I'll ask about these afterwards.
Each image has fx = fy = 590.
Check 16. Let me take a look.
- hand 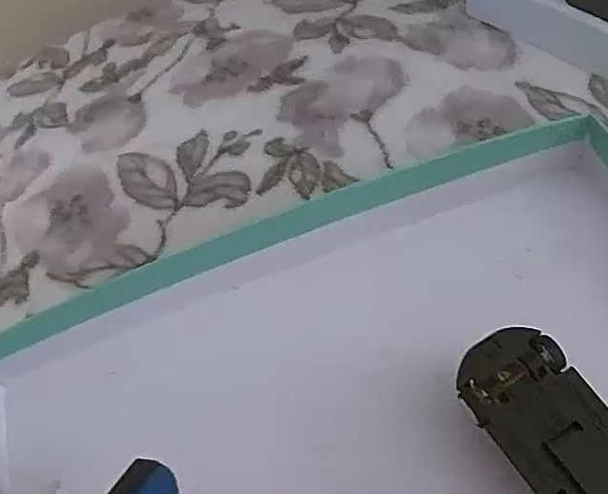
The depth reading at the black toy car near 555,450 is 5.6 in.
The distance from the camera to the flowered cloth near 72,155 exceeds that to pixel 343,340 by 4.5 in.
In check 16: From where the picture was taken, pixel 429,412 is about 7.3 in away.
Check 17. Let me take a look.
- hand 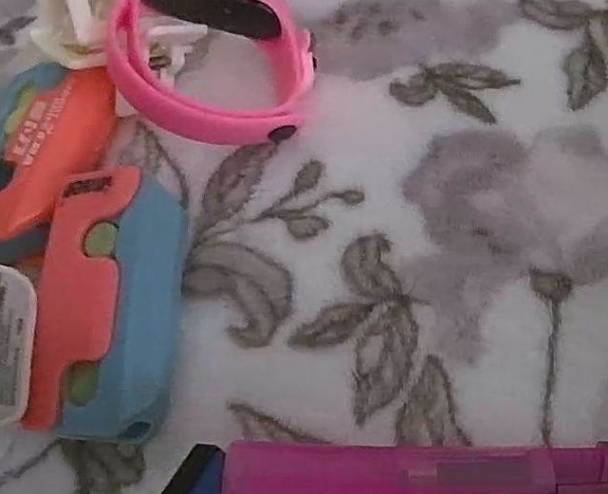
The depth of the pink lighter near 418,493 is 3.8 in.
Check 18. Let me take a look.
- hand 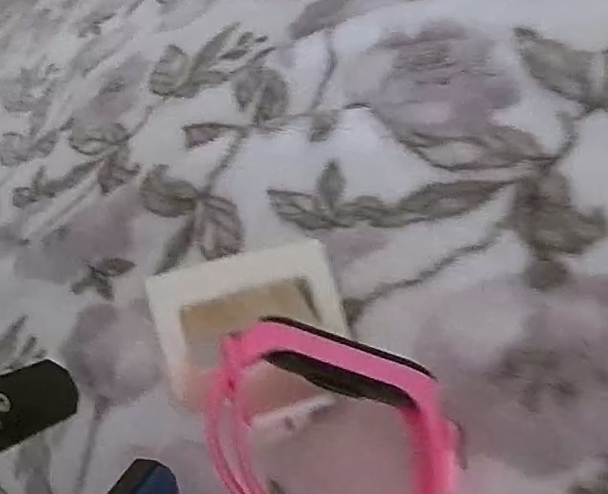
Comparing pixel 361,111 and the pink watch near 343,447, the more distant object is pixel 361,111.
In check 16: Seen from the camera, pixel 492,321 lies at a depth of 7.8 in.
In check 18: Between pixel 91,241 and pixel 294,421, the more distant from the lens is pixel 91,241.
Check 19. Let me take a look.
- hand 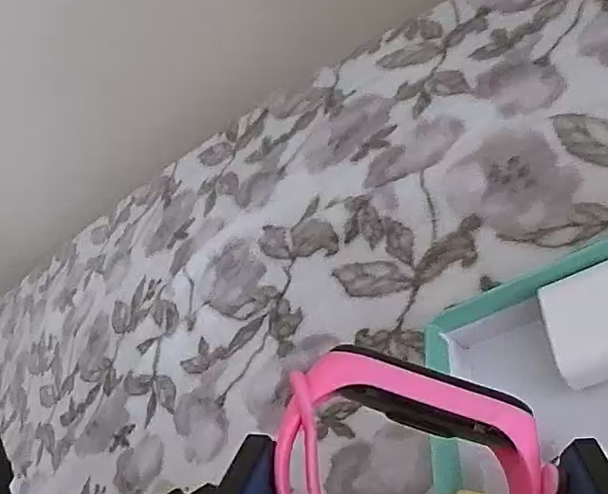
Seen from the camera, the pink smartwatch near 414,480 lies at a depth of 9.4 in.
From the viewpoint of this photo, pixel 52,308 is 26.0 in away.
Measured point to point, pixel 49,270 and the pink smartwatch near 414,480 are 25.2 in apart.
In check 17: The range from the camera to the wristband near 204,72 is 7.2 in.
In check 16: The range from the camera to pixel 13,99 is 15.3 in.
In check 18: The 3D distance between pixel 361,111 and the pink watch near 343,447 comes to 4.7 in.
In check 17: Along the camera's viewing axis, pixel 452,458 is 3.9 in out.
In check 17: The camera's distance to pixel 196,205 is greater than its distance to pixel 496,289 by 1.3 in.
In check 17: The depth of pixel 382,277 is 5.4 in.
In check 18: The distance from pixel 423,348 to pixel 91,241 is 6.0 in.
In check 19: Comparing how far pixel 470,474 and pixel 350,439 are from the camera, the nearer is pixel 470,474.
